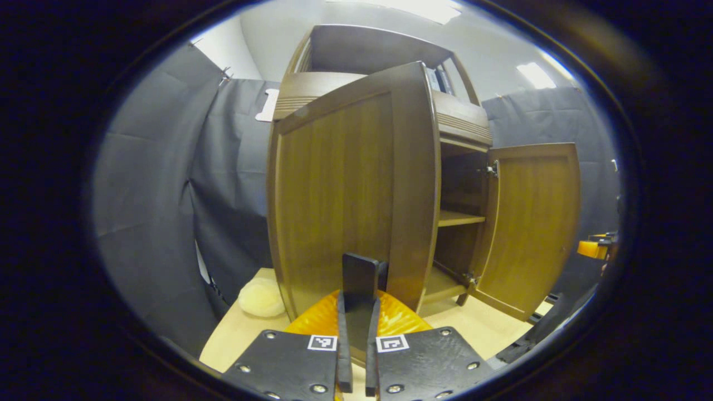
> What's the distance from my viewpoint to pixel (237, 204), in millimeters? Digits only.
742
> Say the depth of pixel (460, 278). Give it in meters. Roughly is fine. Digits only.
0.53
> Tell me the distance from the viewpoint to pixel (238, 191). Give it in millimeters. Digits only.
744
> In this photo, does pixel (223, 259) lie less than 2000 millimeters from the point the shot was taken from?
Yep.
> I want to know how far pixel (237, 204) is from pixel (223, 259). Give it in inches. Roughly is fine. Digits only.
14
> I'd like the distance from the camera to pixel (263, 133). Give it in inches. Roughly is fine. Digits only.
33
